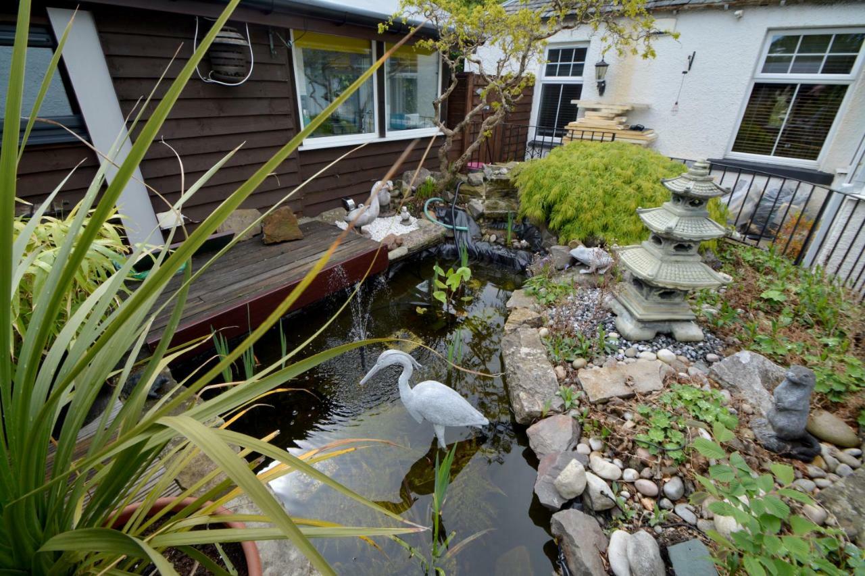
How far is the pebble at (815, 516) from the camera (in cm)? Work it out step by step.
Edge pixels: (803, 506), (826, 521)
Physical span ≈ 10.6 cm
Span in the image = sqrt((826 - 803)^2 + (521 - 506)^2) = 27 px
Focal length ≈ 380 px
Depth = focal length * physical span / span in the image = 380 * 10.6 / 27 = 149.2 cm
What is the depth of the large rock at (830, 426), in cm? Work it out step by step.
Edge pixels: (808, 417), (860, 444)
Physical span ≈ 27.4 cm
Span in the image = sqrt((860 - 808)^2 + (444 - 417)^2) = 59 px
Depth = focal length * physical span / span in the image = 380 * 27.4 / 59 = 176.5 cm
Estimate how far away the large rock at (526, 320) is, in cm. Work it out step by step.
Edge pixels: (504, 324), (542, 318)
Physical span ≈ 31.0 cm
Span in the image = sqrt((542 - 504)^2 + (324 - 318)^2) = 38 px
Depth = focal length * physical span / span in the image = 380 * 31.0 / 38 = 310.0 cm
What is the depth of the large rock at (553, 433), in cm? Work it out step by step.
Edge pixels: (528, 441), (580, 428)
Physical span ≈ 29.2 cm
Span in the image = sqrt((580 - 528)^2 + (441 - 428)^2) = 54 px
Depth = focal length * physical span / span in the image = 380 * 29.2 / 54 = 205.5 cm
